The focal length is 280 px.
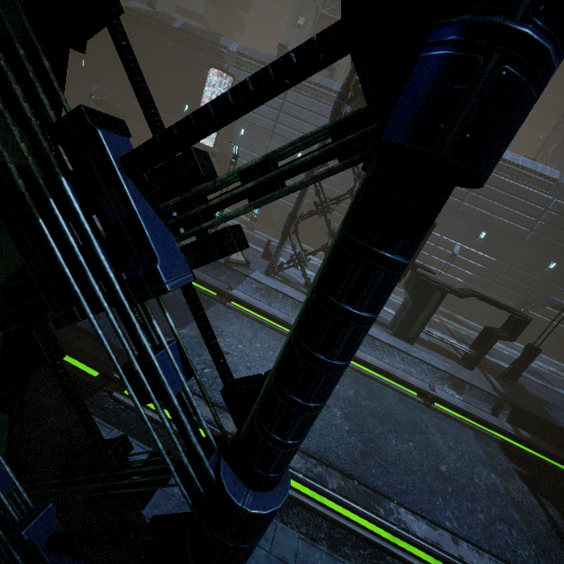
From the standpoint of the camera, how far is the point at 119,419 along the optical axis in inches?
247

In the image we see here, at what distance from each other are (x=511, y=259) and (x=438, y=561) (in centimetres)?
2626

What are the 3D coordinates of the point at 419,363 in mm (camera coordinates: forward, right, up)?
(13766, 6689, -3979)

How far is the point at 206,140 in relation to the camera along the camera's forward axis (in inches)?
1099

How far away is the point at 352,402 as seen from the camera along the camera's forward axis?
34.2 ft

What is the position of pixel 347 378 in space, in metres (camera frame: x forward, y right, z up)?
(11.73, 2.73, -4.02)

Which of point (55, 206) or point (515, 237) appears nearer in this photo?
point (55, 206)

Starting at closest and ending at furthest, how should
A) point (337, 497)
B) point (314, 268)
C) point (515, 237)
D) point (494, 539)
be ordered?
point (337, 497) → point (494, 539) → point (314, 268) → point (515, 237)

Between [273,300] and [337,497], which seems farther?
[273,300]

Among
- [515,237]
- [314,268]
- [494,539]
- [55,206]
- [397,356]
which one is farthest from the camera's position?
[515,237]

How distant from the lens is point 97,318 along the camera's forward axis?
359 inches

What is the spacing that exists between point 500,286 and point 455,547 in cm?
2547

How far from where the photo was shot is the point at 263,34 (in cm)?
6244

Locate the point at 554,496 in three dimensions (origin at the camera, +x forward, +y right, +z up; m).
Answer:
(10.16, 9.83, -7.73)

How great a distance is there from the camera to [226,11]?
42.4m

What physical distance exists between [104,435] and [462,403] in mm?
13300

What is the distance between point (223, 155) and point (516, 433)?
27108mm

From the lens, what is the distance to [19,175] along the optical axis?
1.30 meters

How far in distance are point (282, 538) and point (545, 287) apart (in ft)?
100

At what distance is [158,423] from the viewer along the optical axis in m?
6.65

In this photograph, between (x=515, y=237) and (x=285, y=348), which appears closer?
(x=285, y=348)

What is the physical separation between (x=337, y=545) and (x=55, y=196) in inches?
295

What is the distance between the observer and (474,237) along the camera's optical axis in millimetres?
24953
